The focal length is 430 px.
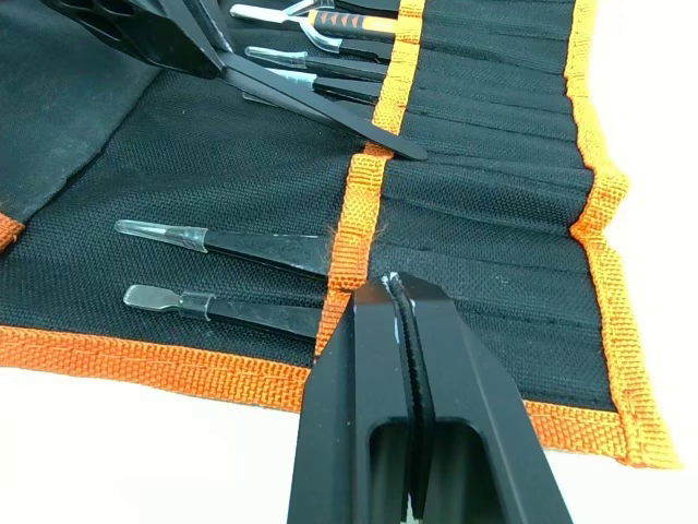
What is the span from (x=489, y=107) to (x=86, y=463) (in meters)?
0.159

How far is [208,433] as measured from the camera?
9.4 centimetres

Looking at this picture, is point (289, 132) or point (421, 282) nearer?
point (421, 282)

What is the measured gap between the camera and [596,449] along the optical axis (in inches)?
3.53

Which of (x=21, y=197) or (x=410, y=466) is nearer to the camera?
(x=410, y=466)

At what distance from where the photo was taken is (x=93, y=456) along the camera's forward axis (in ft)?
0.302

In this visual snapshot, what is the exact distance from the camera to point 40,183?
0.127 m

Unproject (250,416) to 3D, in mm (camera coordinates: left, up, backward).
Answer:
(22, -35, -95)

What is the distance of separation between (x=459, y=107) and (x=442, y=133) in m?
0.020

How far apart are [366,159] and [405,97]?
0.131ft

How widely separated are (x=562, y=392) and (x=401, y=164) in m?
0.074

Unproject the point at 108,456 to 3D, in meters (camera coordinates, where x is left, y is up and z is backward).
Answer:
(0.052, -0.043, -0.092)

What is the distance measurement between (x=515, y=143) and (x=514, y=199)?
0.031m

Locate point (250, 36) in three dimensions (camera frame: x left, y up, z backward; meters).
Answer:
(0.039, 0.088, -0.169)

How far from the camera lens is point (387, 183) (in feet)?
0.413

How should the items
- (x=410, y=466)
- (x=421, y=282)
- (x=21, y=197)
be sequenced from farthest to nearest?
1. (x=21, y=197)
2. (x=421, y=282)
3. (x=410, y=466)

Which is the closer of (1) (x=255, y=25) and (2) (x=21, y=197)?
(2) (x=21, y=197)

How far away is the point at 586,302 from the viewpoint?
109mm

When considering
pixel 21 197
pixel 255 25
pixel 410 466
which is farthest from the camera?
pixel 255 25

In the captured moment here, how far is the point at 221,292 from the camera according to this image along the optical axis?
11.0 centimetres

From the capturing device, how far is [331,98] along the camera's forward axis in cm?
14.3

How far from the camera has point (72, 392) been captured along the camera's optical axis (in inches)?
3.86

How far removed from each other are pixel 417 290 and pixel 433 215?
47 millimetres
